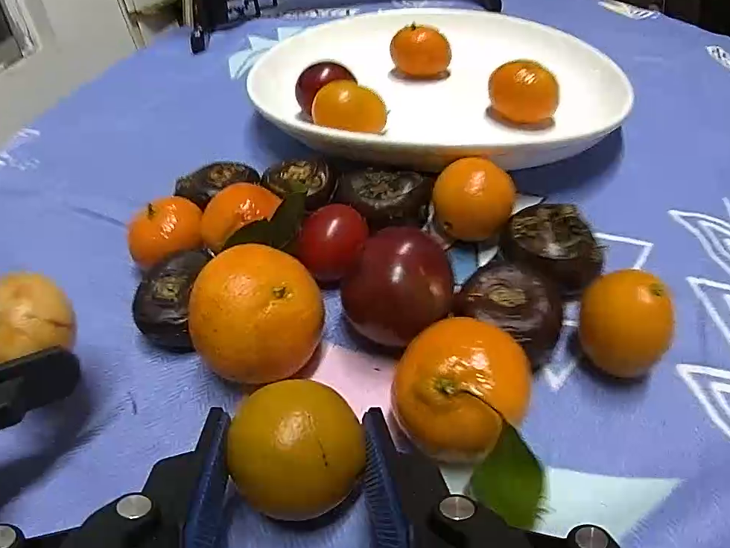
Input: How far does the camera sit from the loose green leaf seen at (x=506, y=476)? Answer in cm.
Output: It's about 10.5cm away.
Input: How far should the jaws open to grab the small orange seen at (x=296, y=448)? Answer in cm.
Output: It's about 3.5cm across.
